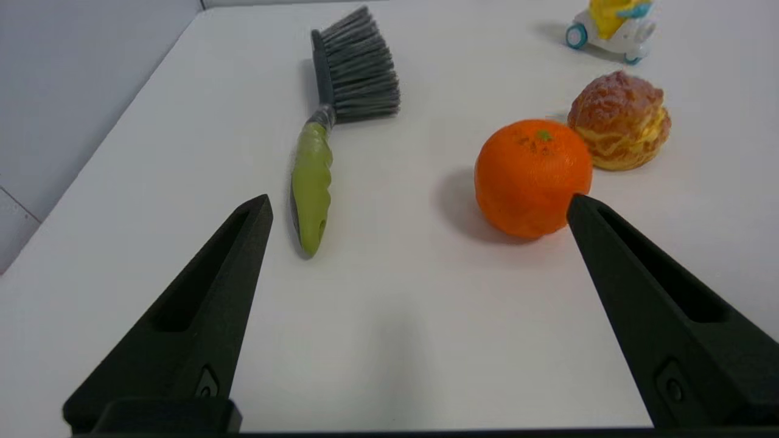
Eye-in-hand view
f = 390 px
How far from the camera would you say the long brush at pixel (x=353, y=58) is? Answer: In camera coordinates, the long brush at pixel (x=353, y=58) has a depth of 37 centimeters.
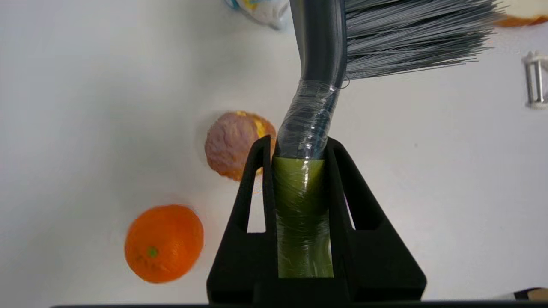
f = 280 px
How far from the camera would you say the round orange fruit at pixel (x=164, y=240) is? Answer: In camera coordinates, the round orange fruit at pixel (x=164, y=240) has a depth of 25 centimeters.
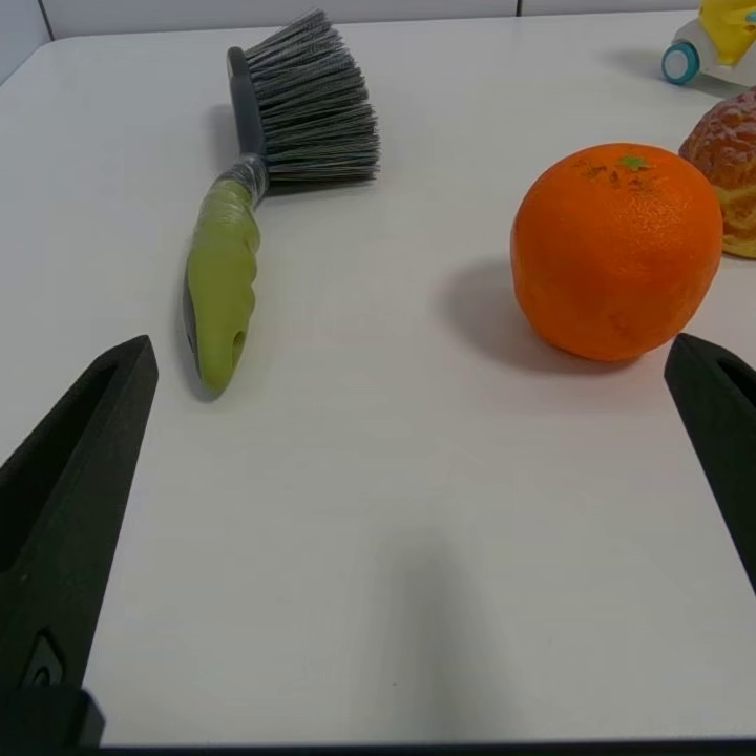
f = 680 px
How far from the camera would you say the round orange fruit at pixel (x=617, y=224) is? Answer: In camera coordinates, the round orange fruit at pixel (x=617, y=224) has a depth of 22 centimeters.
